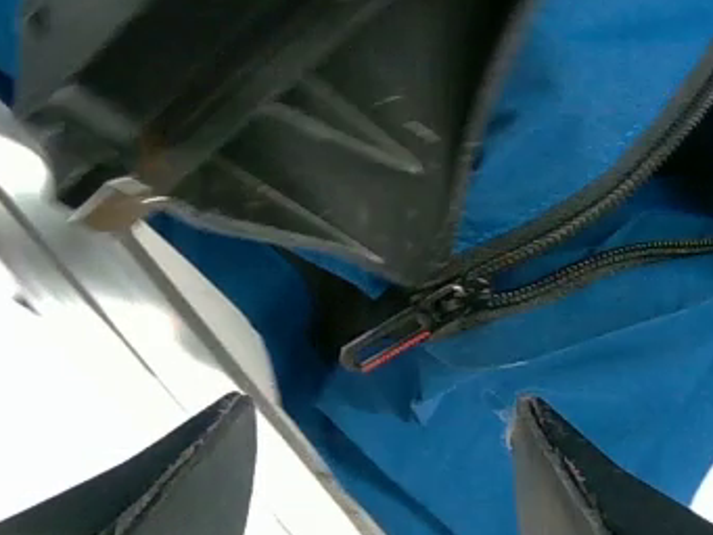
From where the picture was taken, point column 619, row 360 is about 331 mm away.
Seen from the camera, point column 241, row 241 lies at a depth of 291 mm.
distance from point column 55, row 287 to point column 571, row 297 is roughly 176 mm
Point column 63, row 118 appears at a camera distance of 92 mm.
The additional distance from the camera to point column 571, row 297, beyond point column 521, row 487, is 70 mm.
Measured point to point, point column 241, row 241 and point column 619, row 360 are 161 mm apart.
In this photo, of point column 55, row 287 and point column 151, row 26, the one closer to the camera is point column 151, row 26.
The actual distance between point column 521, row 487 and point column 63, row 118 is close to 91 mm.
